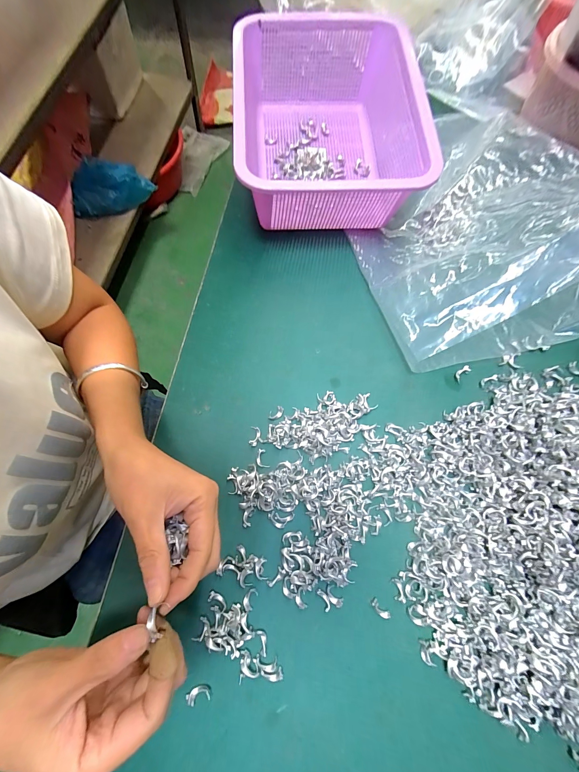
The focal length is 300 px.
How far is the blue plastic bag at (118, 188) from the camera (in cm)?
100.9
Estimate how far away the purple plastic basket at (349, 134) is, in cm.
38.6
